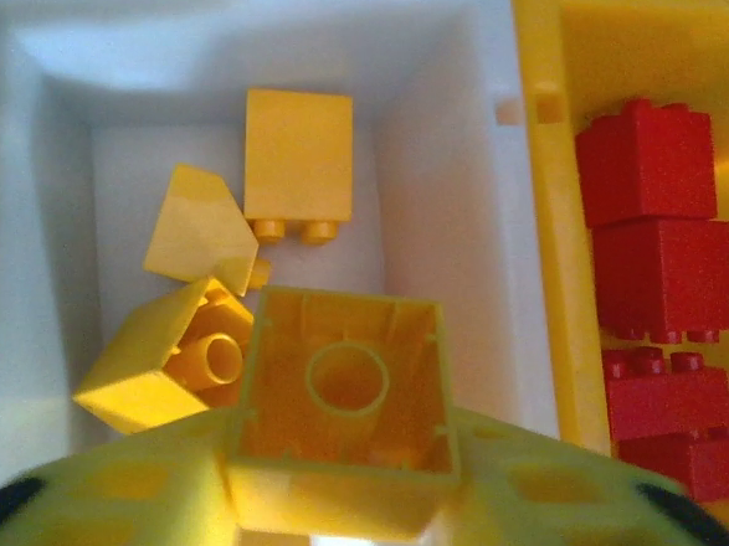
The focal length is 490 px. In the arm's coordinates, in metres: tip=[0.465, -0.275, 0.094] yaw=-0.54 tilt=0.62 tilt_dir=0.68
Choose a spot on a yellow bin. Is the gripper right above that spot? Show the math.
Yellow bin: pixel (549, 267)
Going straight down, the gripper lands at: (338, 431)
Error right in the picture ≈ 0.046 m
Error up in the picture ≈ 0.032 m
Picture right, in the arm's axes = (cos(yaw), sin(yaw)) = (cos(-0.54), sin(-0.54)) = (0.858, -0.514)
Picture up, in the arm's axes = (-sin(yaw), cos(yaw)) = (0.514, 0.858)
Move = error right × picture right + error up × picture up = 0.046 × (0.858, -0.514) + 0.032 × (0.514, 0.858) = (0.056, 0.004) m
Goal = tip + move = (0.465, -0.275) + (0.056, 0.004) = (0.521, -0.271) m
Length of the move = √(0.056² + 0.004²) = 0.056 m
Lined up (within 0.02 m)? 0.056 ≥ 0.02, so no
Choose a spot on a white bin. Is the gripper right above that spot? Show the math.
White bin: pixel (9, 205)
Going straight down, the gripper lands at: (338, 431)
Error right in the picture ≈ -0.066 m
Error up in the picture ≈ 0.044 m
Picture right, in the arm's axes = (cos(yaw), sin(yaw)) = (cos(-0.54), sin(-0.54)) = (0.858, -0.514)
Picture up, in the arm's axes = (-sin(yaw), cos(yaw)) = (0.514, 0.858)
Move = error right × picture right + error up × picture up = -0.066 × (0.858, -0.514) + 0.044 × (0.514, 0.858) = (-0.034, 0.072) m
Goal = tip + move = (0.465, -0.275) + (-0.034, 0.072) = (0.431, -0.203) m
Length of the move = √((-0.034)² + 0.072²) = 0.080 m
Lined up (within 0.02 m)? 0.080 ≥ 0.02, so no
